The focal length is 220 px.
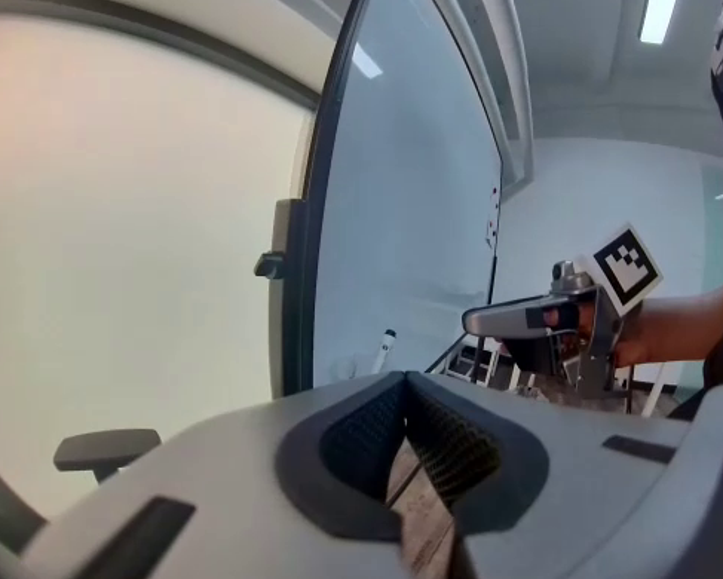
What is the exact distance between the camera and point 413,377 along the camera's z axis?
104 mm

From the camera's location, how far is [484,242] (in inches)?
32.93

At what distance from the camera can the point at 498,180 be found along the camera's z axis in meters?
0.96

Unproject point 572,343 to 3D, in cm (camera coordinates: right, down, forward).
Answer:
(21.1, 6.2, 16.8)

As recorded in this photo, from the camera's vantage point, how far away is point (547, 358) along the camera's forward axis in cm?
19.5

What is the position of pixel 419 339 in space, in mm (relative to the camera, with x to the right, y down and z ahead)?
(118, 105, 453)

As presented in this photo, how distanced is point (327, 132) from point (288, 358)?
22.0cm

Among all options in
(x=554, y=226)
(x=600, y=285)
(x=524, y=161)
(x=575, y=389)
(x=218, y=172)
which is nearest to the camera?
(x=600, y=285)

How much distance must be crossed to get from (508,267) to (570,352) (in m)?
2.24

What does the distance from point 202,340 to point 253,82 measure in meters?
1.00

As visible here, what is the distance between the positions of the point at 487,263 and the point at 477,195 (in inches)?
16.87

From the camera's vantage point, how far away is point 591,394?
0.446 ft

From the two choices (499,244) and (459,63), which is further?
(499,244)

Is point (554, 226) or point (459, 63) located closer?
point (459, 63)

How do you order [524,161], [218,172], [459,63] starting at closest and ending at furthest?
[459,63] < [218,172] < [524,161]

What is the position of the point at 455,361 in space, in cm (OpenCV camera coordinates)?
(95.7, 77.7, 218.6)

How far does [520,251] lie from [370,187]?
2.29 metres

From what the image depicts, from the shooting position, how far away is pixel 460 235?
22.42 inches

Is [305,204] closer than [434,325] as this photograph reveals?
Yes

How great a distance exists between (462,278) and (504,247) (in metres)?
1.81

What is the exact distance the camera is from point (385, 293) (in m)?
0.32

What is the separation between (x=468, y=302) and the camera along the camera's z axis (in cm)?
76.3

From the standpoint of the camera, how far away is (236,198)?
2.515 feet
